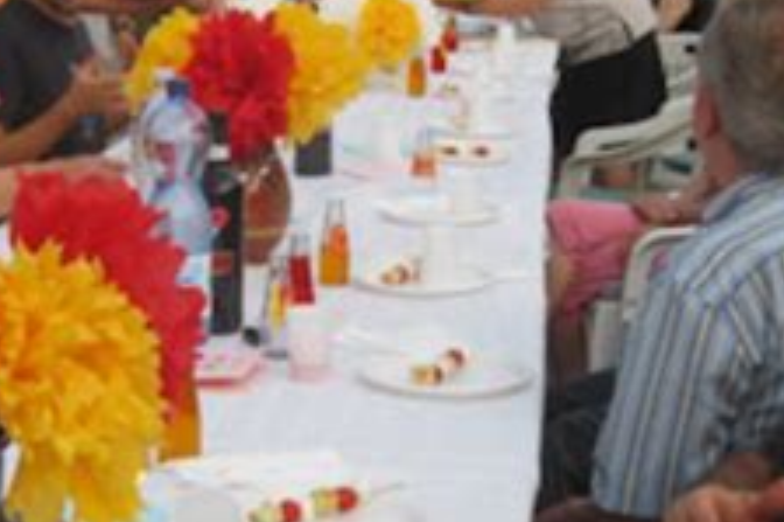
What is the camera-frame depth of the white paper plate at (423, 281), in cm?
452.3
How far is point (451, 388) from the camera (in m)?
3.746
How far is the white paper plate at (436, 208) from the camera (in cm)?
543.8
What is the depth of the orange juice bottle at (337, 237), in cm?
458.2
